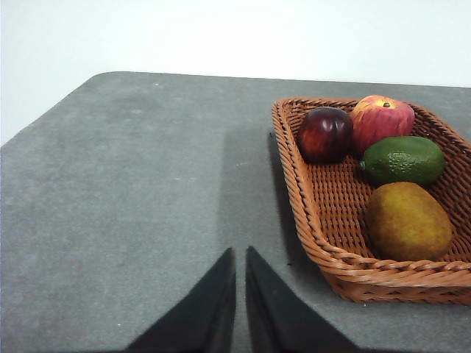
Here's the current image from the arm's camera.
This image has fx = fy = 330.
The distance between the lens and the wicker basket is 20.6 cm.
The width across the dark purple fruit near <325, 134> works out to 6.0 cm.
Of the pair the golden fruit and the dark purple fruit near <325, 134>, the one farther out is the dark purple fruit.
